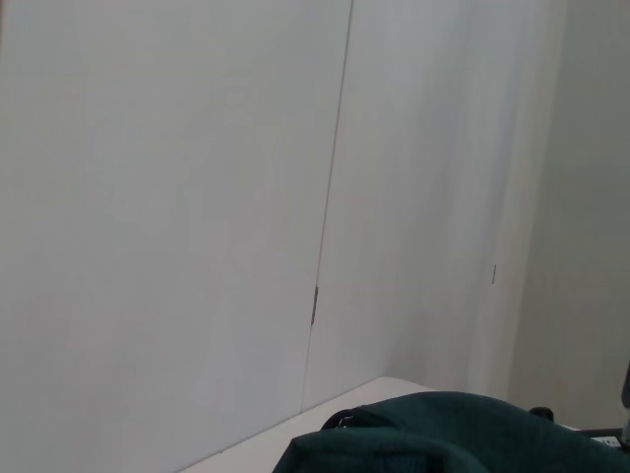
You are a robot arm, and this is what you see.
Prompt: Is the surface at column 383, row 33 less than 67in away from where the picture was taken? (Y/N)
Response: Y

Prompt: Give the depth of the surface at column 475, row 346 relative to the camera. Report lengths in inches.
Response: 48.5

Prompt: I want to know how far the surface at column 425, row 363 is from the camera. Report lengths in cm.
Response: 98.3

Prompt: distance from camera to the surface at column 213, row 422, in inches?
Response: 20.7

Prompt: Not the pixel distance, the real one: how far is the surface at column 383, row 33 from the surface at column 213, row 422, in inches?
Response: 18.0

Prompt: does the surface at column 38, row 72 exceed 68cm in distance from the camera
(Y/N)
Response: N

